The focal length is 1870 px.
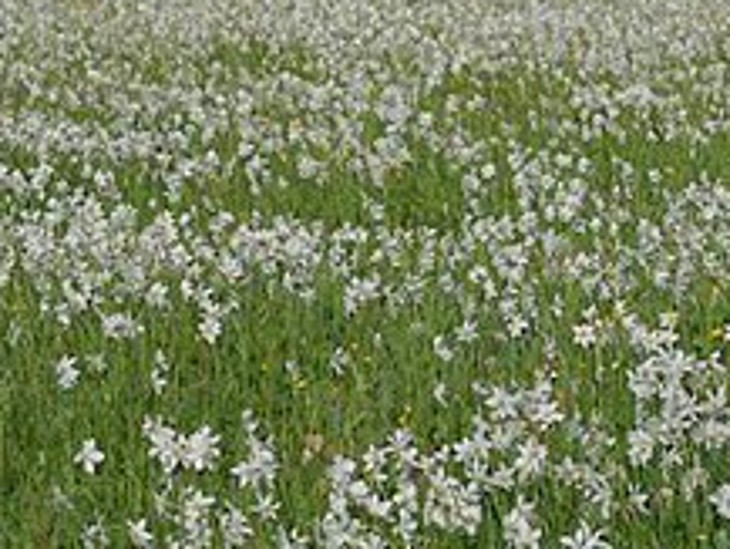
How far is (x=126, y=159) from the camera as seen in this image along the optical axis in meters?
10.2

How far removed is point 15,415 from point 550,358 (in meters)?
1.70

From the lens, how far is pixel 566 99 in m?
12.4

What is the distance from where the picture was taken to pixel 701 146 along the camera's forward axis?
10726 mm

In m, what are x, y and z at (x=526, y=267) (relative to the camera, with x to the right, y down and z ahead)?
(0.63, -0.03, 7.55)

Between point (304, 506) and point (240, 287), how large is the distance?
2.41m

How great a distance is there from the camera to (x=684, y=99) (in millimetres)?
12224

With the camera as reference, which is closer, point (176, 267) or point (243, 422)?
point (243, 422)

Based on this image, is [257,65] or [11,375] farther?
[257,65]

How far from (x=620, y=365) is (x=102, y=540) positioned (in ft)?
7.03

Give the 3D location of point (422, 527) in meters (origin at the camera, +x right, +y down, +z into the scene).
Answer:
(0.14, 0.63, 4.80)

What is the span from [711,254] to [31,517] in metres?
3.71

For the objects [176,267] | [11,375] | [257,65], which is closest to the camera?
[11,375]

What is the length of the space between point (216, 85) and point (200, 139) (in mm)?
2260

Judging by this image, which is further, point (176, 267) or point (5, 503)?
point (176, 267)

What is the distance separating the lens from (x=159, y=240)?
294 inches

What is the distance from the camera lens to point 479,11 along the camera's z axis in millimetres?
17451

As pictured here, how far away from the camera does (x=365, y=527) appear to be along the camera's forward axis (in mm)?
4580

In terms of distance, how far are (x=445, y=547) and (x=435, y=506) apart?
216mm

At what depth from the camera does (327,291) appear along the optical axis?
23.7 ft

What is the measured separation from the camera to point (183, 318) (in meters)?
6.76

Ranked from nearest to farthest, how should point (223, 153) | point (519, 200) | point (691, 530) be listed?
point (691, 530), point (519, 200), point (223, 153)

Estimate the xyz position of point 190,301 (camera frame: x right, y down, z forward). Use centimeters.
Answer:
(-66, 10, 704)
